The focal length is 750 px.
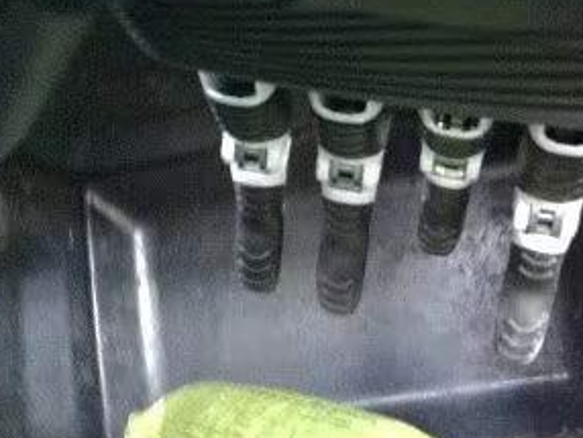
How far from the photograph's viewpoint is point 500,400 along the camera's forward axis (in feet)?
1.312

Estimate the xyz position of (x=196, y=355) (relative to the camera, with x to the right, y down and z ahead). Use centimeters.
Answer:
(-6.0, 8.4, 45.8)

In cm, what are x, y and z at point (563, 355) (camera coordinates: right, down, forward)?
(15.1, 7.6, 39.3)

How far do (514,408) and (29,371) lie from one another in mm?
270

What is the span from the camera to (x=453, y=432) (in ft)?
1.297

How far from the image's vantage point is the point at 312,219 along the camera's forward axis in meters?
0.452

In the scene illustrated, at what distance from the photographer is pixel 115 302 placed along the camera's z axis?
1.507ft

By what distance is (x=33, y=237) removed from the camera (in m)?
0.413

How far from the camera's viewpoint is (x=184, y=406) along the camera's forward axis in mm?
260

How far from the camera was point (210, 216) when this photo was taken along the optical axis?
46.5 centimetres

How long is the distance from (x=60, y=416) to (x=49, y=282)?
0.077 meters

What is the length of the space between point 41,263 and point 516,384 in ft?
0.918

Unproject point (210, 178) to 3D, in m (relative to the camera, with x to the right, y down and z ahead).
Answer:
(-0.049, -0.025, 0.450)

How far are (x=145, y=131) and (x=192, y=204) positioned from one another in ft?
0.228

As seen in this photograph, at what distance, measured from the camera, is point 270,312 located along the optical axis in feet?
1.485

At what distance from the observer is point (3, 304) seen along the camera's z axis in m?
0.385

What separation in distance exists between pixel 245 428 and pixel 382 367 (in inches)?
8.53
